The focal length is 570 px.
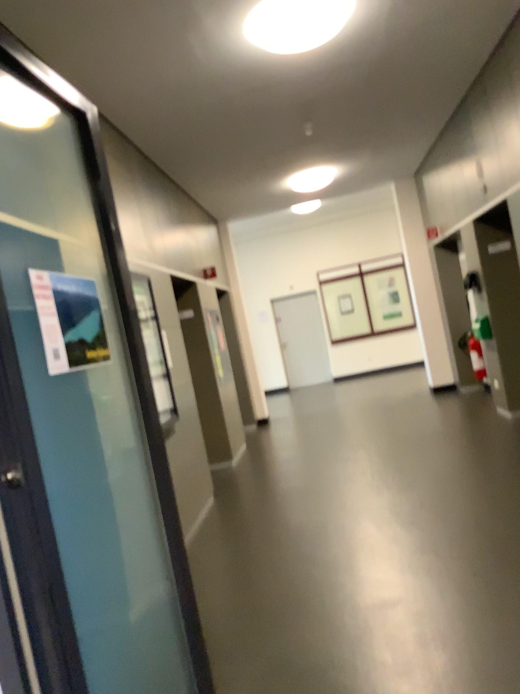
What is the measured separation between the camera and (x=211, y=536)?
412 centimetres

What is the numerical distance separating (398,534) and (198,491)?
1.72 meters

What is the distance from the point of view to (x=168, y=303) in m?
4.76

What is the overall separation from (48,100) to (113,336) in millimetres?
839

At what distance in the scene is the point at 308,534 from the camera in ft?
12.5

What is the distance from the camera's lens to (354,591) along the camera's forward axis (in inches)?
115

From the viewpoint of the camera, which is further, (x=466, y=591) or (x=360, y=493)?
(x=360, y=493)

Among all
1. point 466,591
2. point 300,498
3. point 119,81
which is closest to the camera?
point 466,591

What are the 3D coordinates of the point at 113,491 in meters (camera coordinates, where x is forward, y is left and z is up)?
(1.93, 0.50, -0.49)

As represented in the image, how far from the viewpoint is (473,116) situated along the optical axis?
16.1 feet

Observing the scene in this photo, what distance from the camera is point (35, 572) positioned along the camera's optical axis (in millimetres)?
1310

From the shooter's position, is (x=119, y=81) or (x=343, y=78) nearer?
(x=119, y=81)

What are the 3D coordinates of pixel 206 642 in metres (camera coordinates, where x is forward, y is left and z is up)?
(2.71, 0.26, -1.41)

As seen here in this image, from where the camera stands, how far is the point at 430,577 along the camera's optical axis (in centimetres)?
292

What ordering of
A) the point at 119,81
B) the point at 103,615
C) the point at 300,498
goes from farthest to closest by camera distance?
the point at 300,498 → the point at 119,81 → the point at 103,615

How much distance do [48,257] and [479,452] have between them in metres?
4.18

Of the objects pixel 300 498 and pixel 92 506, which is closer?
pixel 92 506

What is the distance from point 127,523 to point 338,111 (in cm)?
398

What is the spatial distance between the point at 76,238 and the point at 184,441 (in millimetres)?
2852

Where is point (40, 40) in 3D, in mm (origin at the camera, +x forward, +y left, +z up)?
(2936, 1131, 1561)

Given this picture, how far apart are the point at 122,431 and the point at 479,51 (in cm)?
384

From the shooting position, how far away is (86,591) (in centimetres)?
153

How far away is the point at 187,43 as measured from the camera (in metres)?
3.25
